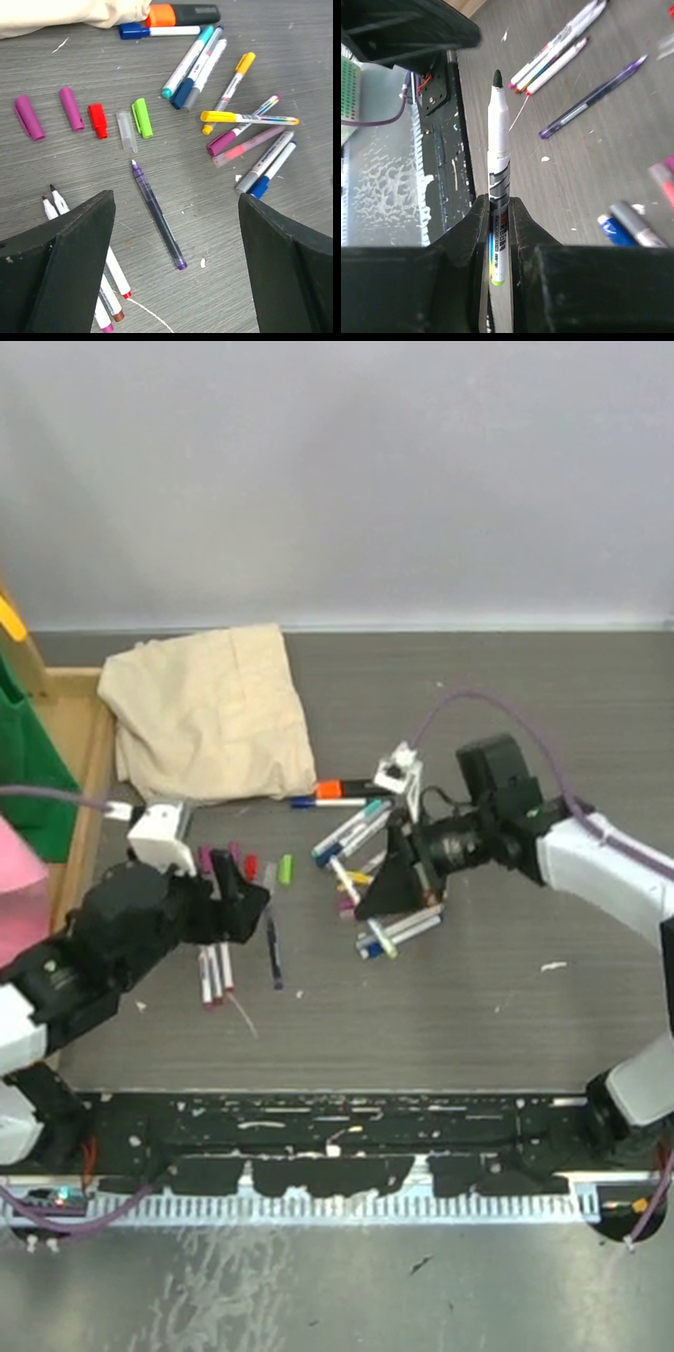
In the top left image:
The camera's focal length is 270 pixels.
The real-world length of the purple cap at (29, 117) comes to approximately 0.042 m.
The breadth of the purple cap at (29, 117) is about 0.016 m.
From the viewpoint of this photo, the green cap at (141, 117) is 0.284 m away.
